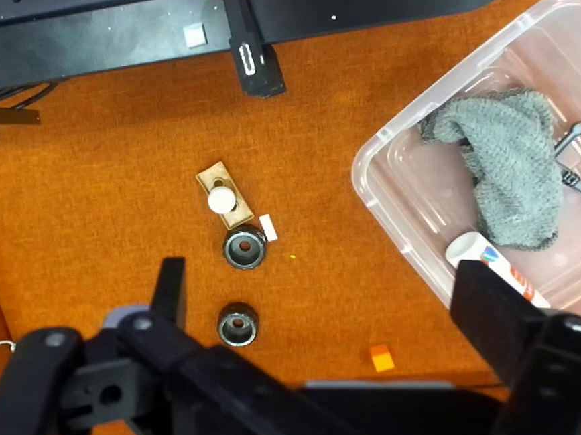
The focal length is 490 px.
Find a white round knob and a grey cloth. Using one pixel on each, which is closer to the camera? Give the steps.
White round knob: pixel (220, 198), depth ~ 64.5 cm
Grey cloth: pixel (497, 122), depth ~ 57.3 cm
Compare the depths: 57.3 < 64.5
Answer: grey cloth
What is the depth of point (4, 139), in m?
0.689
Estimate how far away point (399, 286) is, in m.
0.695
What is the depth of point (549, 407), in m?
0.082
